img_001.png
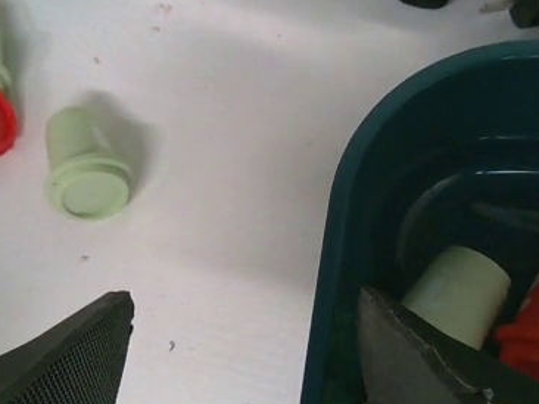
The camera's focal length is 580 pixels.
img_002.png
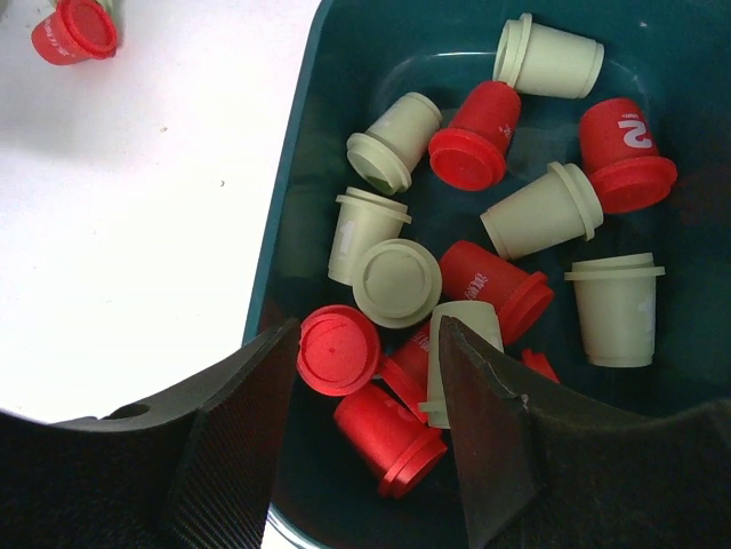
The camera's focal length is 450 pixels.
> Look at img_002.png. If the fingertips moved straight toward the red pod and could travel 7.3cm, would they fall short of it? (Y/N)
Y.
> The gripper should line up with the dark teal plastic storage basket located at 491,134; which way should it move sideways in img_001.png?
Right.
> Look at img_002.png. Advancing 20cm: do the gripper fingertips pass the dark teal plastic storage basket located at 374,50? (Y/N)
Y.
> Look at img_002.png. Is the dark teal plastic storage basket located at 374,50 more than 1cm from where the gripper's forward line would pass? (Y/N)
Y.
